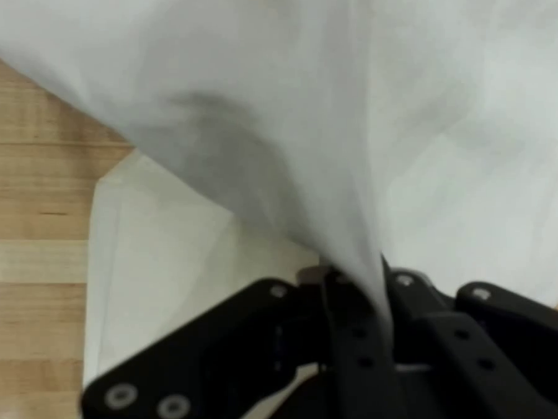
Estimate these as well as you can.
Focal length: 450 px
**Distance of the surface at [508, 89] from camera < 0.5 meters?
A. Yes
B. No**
A

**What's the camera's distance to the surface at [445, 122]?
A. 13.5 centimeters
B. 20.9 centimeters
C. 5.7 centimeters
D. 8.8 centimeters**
B

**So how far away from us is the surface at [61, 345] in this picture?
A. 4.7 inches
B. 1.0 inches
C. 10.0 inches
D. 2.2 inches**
C

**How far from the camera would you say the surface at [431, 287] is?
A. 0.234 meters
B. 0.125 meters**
B

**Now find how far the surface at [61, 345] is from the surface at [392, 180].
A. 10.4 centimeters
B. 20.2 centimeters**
B

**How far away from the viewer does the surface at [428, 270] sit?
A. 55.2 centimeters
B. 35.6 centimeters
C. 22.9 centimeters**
C

